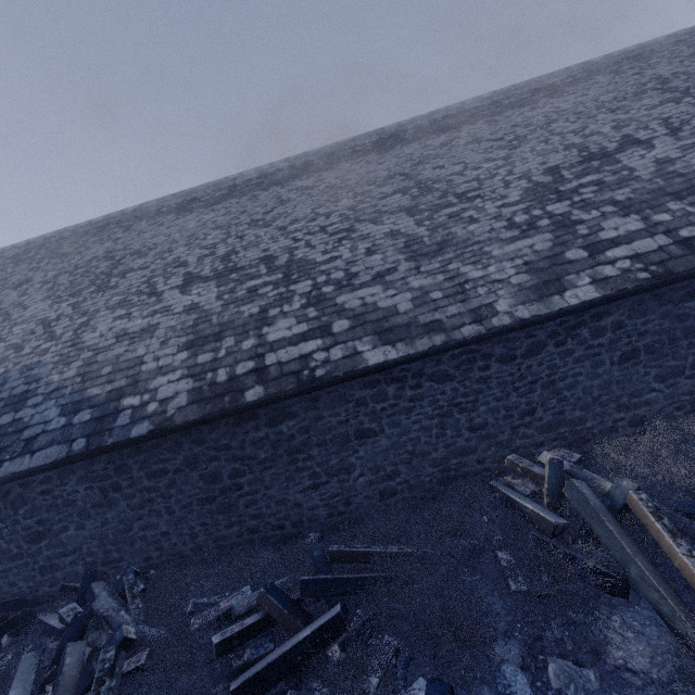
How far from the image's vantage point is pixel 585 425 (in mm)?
6121

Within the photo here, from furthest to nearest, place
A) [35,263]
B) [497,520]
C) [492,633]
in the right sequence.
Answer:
[35,263] > [497,520] > [492,633]

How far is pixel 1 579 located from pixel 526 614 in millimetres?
8830

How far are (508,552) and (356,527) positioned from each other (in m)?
2.40

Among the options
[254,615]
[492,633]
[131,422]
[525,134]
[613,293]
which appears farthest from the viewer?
[525,134]

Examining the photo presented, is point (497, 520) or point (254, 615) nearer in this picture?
point (254, 615)

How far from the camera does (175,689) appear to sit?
401 centimetres

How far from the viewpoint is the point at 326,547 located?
19.3 ft

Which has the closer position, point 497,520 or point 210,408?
point 497,520

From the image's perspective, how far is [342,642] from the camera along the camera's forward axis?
3916 millimetres

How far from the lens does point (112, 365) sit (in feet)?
23.2

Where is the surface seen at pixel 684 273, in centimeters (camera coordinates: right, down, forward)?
(543, -120, 560)

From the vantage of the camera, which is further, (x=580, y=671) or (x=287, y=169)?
(x=287, y=169)

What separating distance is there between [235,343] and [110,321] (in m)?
3.54

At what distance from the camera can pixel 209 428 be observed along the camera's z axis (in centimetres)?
608

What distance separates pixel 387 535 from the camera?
536 centimetres

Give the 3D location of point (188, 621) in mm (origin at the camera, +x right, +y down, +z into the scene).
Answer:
(-2248, 3874, 4910)

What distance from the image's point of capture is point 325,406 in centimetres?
603

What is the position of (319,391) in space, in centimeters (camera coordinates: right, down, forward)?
(-48, 76, 602)

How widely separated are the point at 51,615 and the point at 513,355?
906 centimetres

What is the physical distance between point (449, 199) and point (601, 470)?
21.1 feet

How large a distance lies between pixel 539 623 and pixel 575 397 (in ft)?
12.1

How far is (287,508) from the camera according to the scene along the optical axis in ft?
20.6
